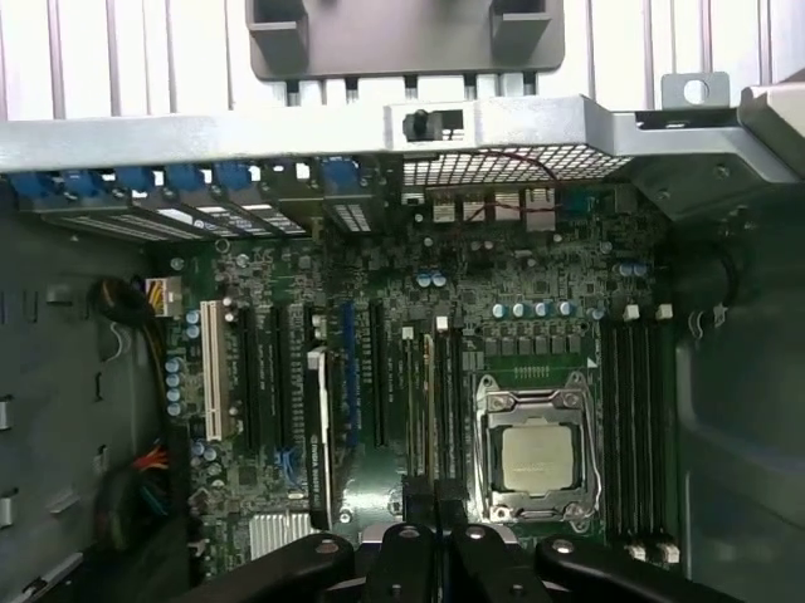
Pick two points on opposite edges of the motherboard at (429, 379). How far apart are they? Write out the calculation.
Actual size ≈ 31.5 cm
Endpoints: (167, 387), (671, 373)
Apparent size = √((671 - 167)² + (387 - 373)²) = 504 px
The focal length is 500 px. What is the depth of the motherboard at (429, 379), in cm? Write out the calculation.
Depth = focal length · actual size / apparent size = 500 · 31.5 / 504 = 31.2 cm
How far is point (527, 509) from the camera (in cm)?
30.9
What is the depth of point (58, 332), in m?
0.229
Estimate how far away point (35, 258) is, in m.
0.216
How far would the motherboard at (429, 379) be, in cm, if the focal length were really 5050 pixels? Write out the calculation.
Depth = focal length · actual size / apparent size = 5050 · 31.5 / 504 = 315.6 cm
